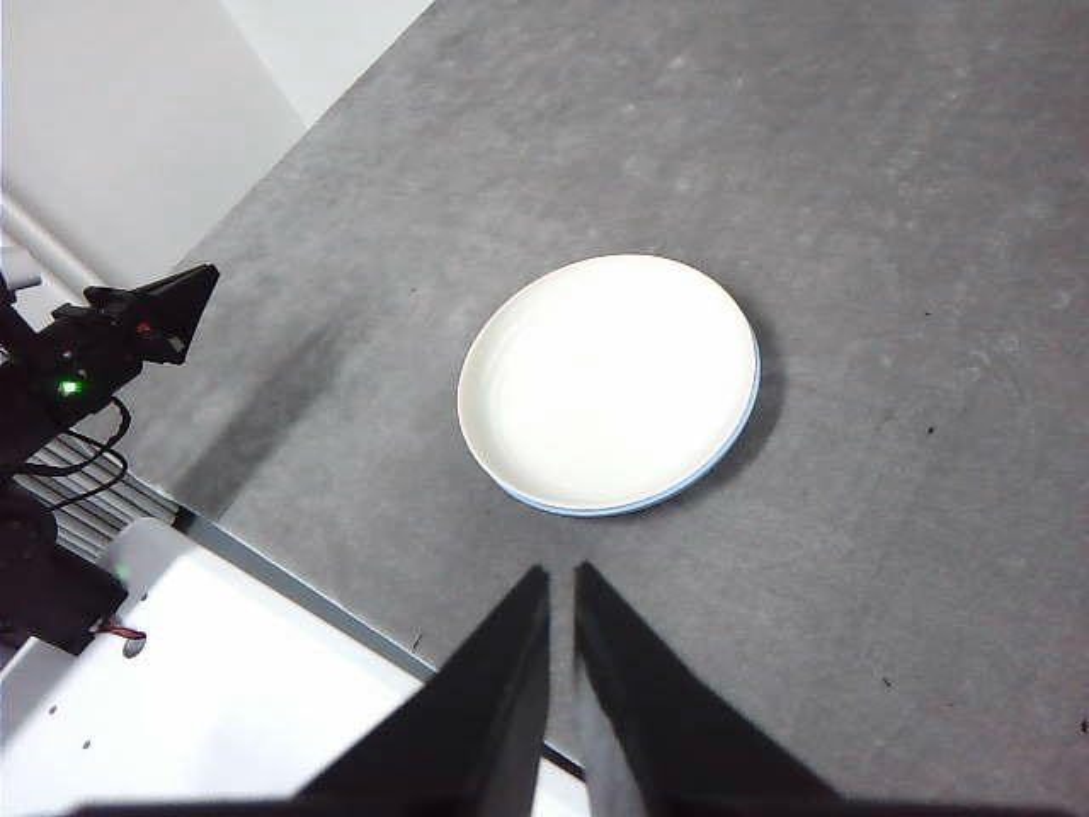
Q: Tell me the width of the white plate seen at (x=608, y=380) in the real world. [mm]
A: ~199mm
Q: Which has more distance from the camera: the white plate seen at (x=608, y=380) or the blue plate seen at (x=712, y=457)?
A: the white plate
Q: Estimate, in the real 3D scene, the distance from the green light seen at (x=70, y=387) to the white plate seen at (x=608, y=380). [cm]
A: ~34.7cm
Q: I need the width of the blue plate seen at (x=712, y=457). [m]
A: ~0.198m
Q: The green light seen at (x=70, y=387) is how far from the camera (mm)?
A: ~491mm
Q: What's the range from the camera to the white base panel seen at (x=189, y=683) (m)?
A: ~0.514m
